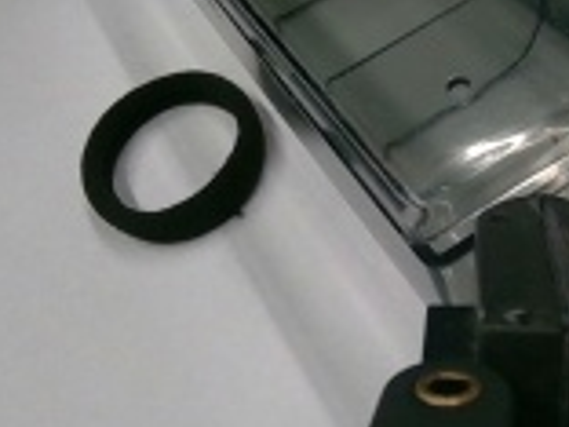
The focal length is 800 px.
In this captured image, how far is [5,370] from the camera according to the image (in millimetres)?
175

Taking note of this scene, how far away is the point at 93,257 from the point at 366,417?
0.251 ft

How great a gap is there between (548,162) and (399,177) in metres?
0.017

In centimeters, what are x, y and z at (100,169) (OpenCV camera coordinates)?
(-4.0, -1.0, 19.4)

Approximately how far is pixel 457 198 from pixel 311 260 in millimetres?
83

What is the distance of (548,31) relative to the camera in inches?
6.58

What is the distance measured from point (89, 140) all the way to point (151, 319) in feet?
0.171

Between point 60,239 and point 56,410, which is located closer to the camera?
point 56,410

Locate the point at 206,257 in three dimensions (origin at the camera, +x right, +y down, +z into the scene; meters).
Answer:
(-0.015, 0.009, 0.175)

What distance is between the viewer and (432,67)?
183 millimetres

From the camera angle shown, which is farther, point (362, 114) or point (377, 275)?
point (362, 114)

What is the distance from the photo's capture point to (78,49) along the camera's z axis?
9.37 inches

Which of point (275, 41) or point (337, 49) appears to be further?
point (337, 49)

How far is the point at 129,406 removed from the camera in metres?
0.159

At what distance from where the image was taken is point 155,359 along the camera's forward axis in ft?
0.537

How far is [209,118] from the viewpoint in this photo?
0.652 ft

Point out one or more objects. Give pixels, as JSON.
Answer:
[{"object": "ring", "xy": [173, 155]}]

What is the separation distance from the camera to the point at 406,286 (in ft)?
0.501
